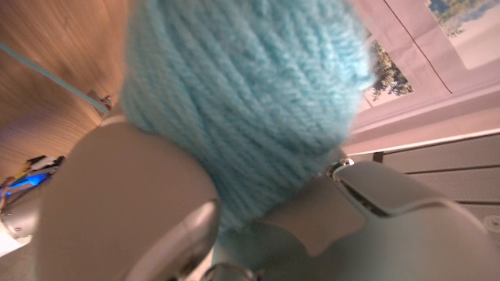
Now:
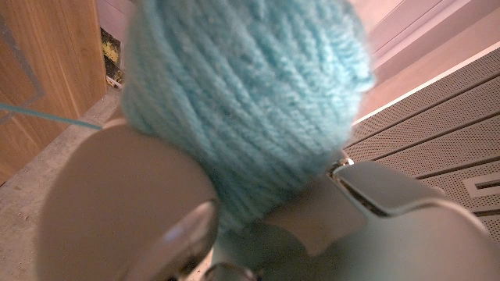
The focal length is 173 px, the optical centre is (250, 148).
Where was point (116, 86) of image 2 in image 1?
hidden
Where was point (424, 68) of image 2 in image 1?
out of view
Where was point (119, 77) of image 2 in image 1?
hidden
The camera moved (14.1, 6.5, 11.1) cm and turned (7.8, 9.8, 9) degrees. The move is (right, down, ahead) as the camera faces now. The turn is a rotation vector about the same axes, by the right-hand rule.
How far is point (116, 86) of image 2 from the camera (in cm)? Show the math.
Match in image 1: hidden, so can't triangulate
Estimated depth ≈ 76.6 cm
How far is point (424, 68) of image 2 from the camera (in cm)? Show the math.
Match in image 1: out of view, so can't triangulate
Estimated depth ≈ 40.0 cm
